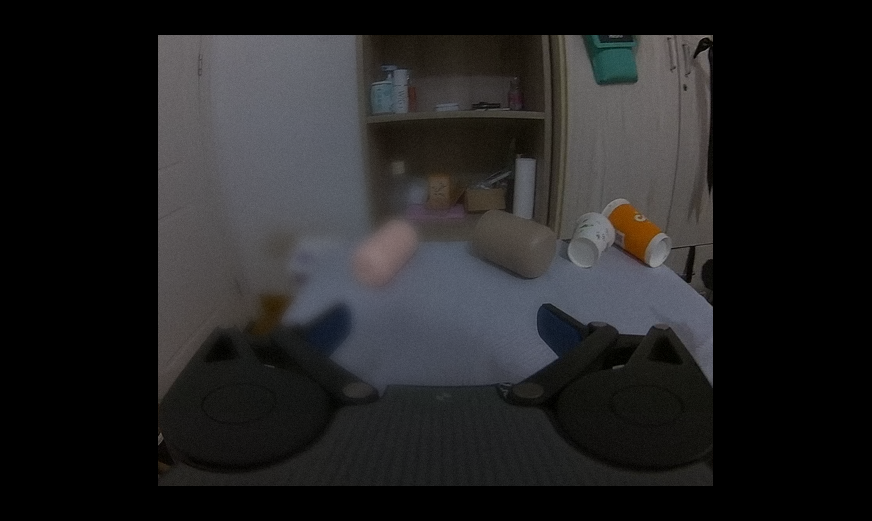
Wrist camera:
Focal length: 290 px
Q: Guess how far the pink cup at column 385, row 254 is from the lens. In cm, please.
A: 36.7
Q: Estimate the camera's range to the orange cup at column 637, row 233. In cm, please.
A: 39.6
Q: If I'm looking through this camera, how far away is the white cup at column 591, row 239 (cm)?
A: 37.7
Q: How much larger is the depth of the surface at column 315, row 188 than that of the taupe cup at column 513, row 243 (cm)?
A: 71.5
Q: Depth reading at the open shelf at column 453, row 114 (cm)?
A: 64.0
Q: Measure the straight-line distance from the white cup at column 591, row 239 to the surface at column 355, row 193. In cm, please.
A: 92.4
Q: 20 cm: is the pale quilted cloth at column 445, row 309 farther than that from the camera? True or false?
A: true
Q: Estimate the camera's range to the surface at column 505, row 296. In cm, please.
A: 35.5
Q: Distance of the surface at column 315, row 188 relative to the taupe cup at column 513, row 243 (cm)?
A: 96.5
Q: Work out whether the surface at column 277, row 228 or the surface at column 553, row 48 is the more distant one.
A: surface at column 277, row 228
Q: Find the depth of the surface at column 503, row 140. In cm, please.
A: 89.6
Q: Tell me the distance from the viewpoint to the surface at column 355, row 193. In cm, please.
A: 109.0
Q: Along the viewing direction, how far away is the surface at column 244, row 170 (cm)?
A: 104.8
